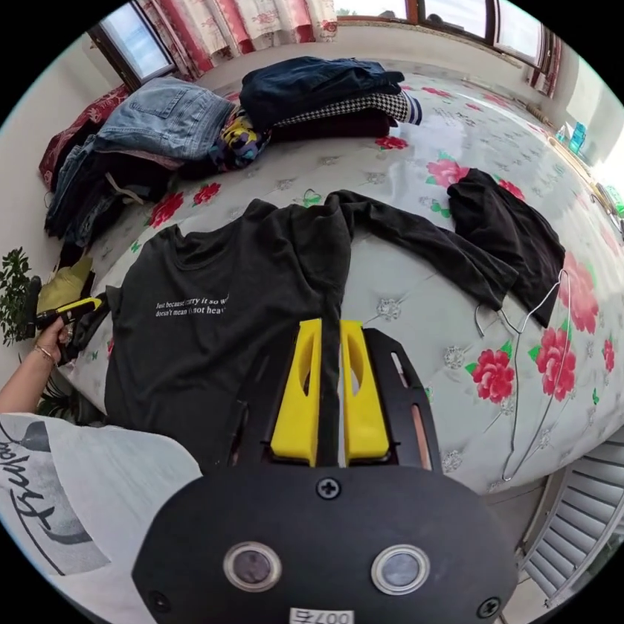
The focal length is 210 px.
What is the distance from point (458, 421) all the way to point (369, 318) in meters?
0.188

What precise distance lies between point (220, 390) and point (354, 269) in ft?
0.862

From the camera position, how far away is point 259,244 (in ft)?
1.112

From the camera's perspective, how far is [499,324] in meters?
0.236

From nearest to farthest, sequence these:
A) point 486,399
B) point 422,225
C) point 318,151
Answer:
point 486,399
point 422,225
point 318,151

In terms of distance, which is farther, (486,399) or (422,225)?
(422,225)

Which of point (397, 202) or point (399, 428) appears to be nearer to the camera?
point (399, 428)

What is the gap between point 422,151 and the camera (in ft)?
1.223

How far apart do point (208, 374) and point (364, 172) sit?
471 millimetres

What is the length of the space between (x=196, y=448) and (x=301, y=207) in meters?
0.427

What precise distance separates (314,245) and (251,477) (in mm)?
298

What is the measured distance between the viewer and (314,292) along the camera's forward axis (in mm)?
281

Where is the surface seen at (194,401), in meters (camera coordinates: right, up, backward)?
(-0.185, -0.135, -0.277)

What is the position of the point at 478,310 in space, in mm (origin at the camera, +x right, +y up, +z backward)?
(246, 6, -250)

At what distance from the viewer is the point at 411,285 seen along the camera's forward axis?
0.279 m

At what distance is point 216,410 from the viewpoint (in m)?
0.264

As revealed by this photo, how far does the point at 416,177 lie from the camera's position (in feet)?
1.135

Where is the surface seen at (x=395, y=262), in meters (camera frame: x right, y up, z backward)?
(0.124, 0.075, -0.294)

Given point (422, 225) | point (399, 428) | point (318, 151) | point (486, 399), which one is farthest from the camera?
point (318, 151)

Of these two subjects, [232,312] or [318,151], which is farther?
[318,151]

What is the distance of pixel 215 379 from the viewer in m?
0.279

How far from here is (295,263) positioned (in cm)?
30.1

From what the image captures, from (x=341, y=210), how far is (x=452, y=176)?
0.292m
